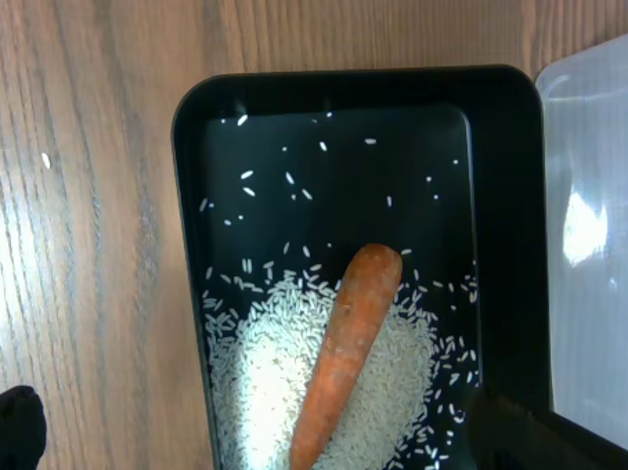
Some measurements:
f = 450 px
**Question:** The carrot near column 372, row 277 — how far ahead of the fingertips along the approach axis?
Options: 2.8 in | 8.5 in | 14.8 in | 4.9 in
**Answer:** 4.9 in

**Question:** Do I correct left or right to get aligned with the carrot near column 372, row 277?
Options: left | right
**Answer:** right

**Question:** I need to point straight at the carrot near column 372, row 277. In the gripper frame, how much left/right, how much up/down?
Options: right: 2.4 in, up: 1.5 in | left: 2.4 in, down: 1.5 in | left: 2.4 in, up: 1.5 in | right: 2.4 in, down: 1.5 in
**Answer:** right: 2.4 in, down: 1.5 in

